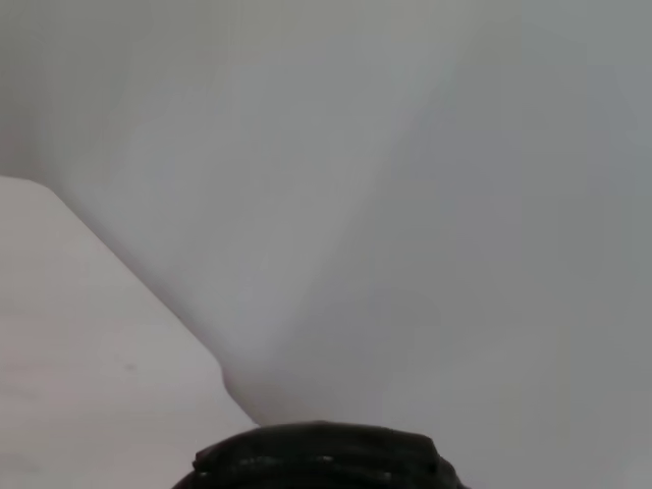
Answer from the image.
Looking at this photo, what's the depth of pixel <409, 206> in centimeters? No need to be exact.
~50cm

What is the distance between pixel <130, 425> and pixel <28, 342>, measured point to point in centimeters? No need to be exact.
~11cm

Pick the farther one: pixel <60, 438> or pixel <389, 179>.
pixel <389, 179>

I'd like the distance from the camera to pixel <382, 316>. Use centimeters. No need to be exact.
~51cm

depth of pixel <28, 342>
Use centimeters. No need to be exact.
~49cm

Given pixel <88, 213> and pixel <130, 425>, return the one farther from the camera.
pixel <88, 213>

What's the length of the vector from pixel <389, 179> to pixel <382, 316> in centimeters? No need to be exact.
~11cm

